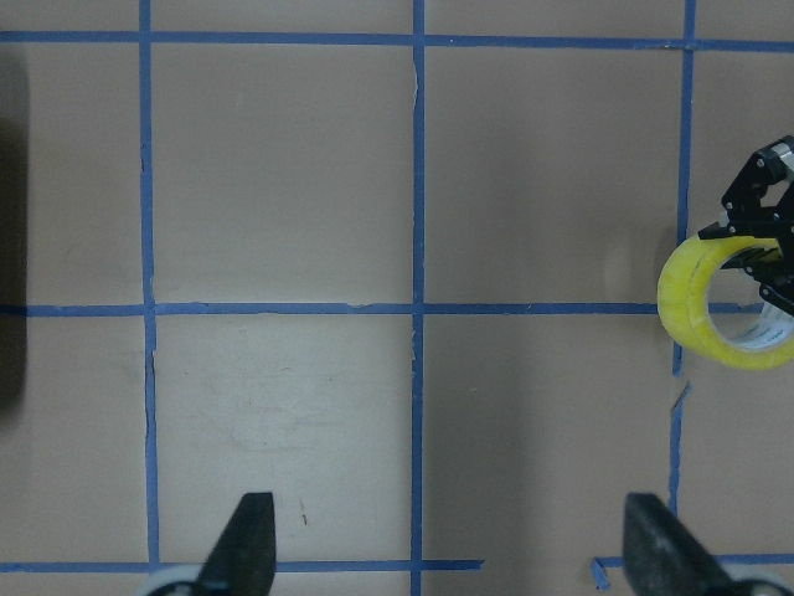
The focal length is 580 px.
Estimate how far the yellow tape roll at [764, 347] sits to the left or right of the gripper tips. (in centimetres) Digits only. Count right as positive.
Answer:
+26.8
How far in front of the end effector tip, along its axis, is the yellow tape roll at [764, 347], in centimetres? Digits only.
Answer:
28.7
